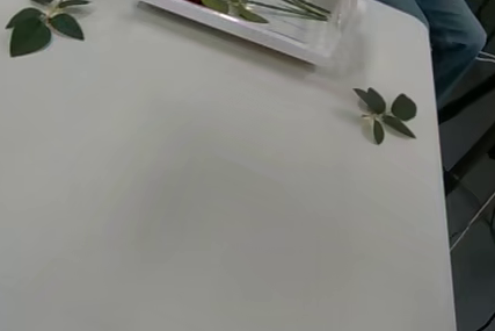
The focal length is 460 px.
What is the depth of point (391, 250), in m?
0.52
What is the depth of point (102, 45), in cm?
62.8
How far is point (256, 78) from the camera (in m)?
0.68
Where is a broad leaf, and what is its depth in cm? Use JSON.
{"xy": [31, 35], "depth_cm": 59.1}
